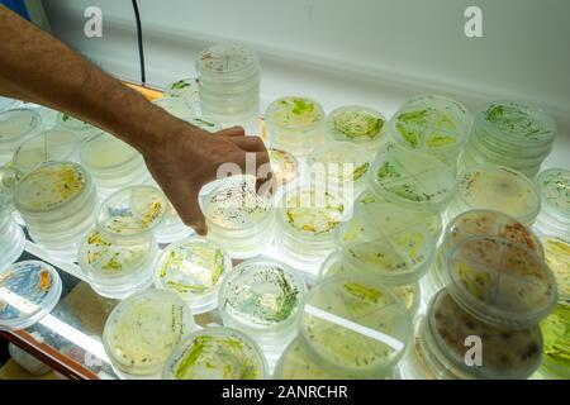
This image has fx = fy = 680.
For the petri dish lid seen at x=355, y=324, the width is 8.4 cm.
The camera sees the petri dish lid seen at x=355, y=324 at a depth of 51.1 cm.
The estimate for the length of the clear plastic petri dish seen at x=470, y=328 is 9.1 cm.
From the clear plastic petri dish seen at x=470, y=328 to the petri dish lid seen at x=355, y=324 it is 8.5 cm.
For the stack of petri dish seen at x=487, y=311, the width is 8.3 cm.
